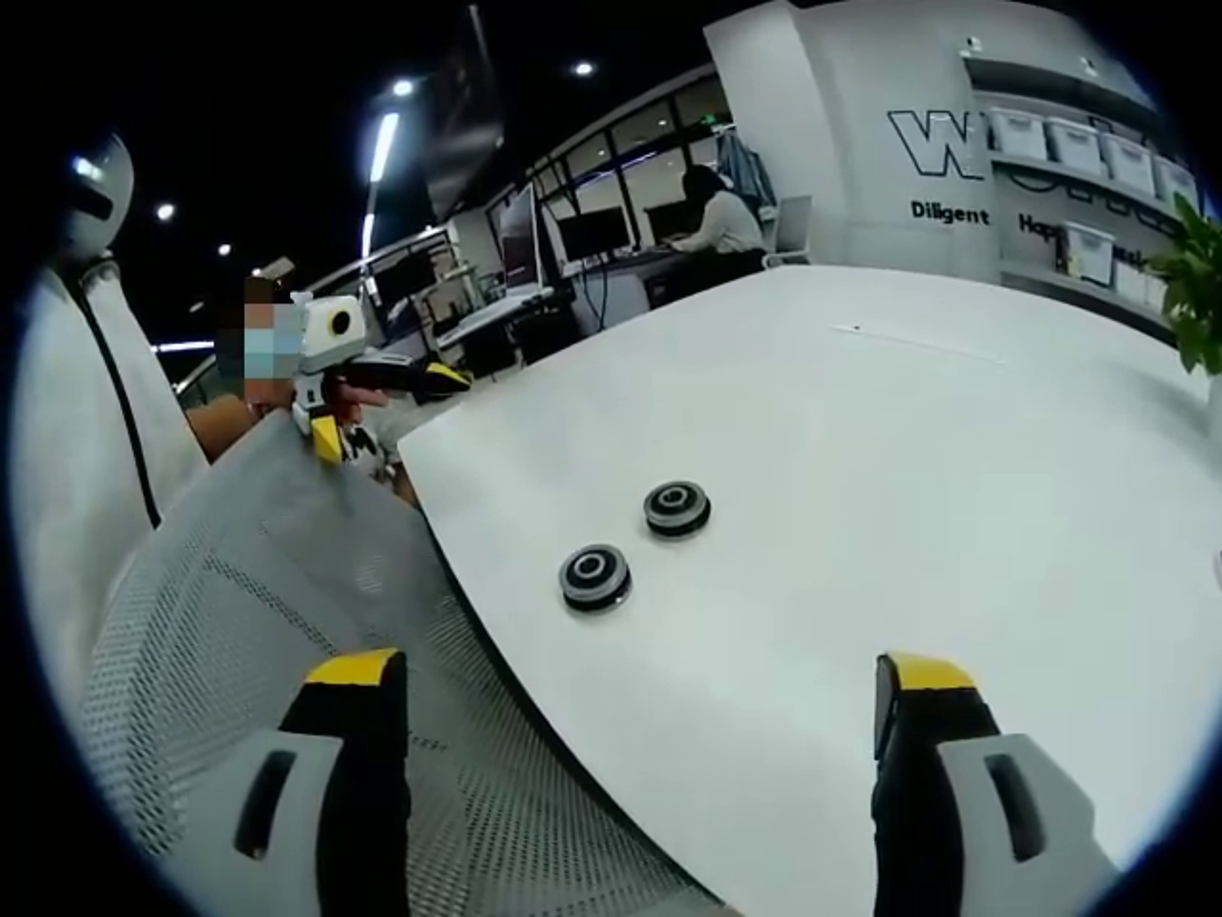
The small metal wheel at x=596, y=581 sits twenty-three centimetres from the camera.
The width across the small metal wheel at x=596, y=581 works out to four centimetres.
